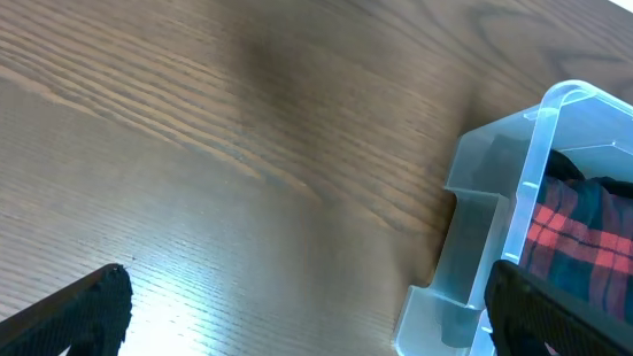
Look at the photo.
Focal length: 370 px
**Figure out the distance from the fingertips to the container at (581,122). Answer in inches. Round it. Leave out the unit.**
12

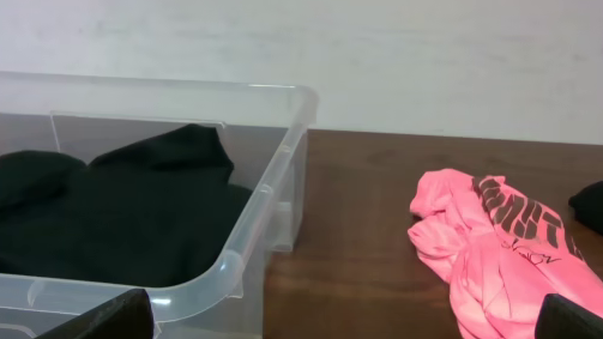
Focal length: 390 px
**Figure out the distance from the fingertips to the pink garment at (489,237). Answer in inches. Round it. Leave out the unit.**
11

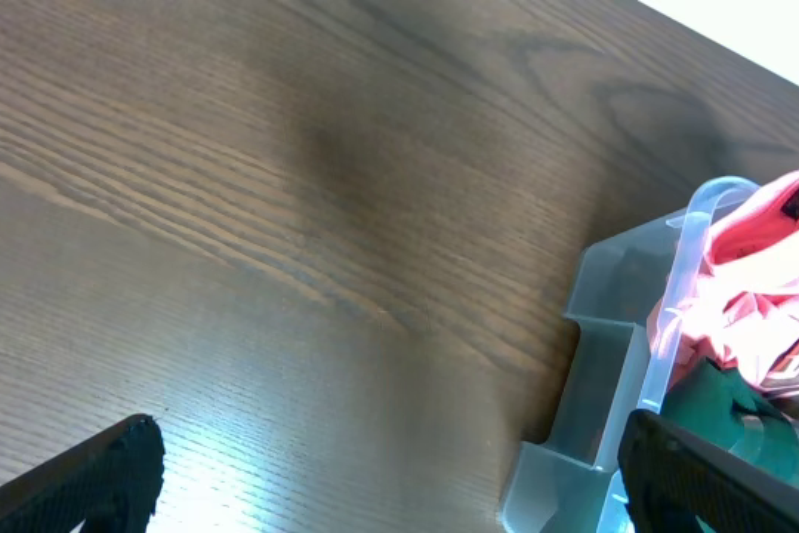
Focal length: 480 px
**Figure out the distance from the fingertips to the pink garment at (777,258). Answer in inches. Round it. Leave out the unit.**
10

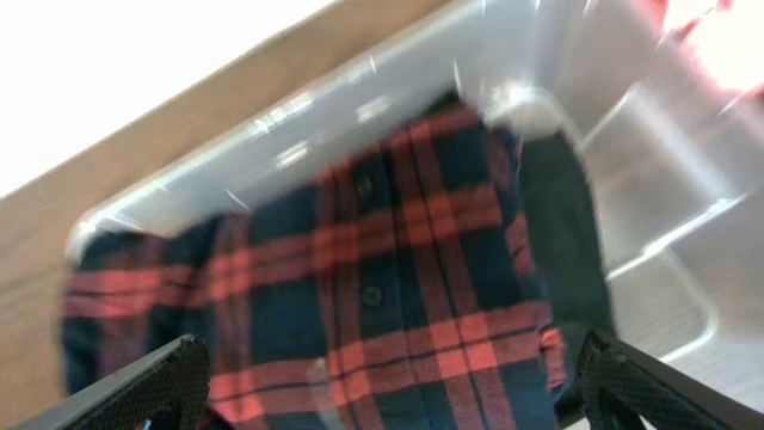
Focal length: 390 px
**Figure out the distance from the fingertips to the container at (568,65). Answer in inches. Round it. Leave out the unit.**
11

